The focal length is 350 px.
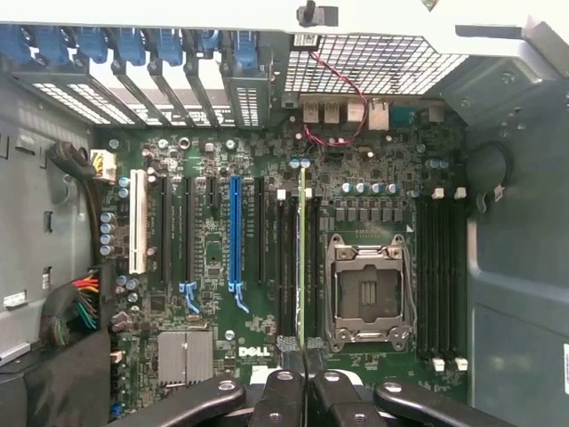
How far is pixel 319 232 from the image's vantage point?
0.307 metres

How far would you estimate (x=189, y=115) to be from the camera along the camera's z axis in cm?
27.1

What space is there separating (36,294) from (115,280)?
0.068 m

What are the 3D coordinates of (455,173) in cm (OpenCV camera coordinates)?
(15.7, -4.1, 31.8)

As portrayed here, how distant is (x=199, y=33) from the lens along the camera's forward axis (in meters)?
0.185

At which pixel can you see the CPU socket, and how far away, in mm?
(366, 288), 308 mm

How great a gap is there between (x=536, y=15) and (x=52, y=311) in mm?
331

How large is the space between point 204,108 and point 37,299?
171mm

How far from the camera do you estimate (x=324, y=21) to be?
0.161 meters

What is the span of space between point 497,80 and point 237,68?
0.158 meters

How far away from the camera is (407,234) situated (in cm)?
31.4

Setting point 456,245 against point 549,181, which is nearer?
point 549,181

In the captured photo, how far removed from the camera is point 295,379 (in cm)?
9.7

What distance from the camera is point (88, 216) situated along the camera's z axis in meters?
0.292

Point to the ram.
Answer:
[302, 250]

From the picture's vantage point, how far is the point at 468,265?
0.314 meters

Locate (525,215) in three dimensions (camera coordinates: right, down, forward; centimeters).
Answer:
(17.4, -0.1, 24.8)

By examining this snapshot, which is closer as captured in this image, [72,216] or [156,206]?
[72,216]

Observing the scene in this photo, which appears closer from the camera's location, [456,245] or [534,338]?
[534,338]
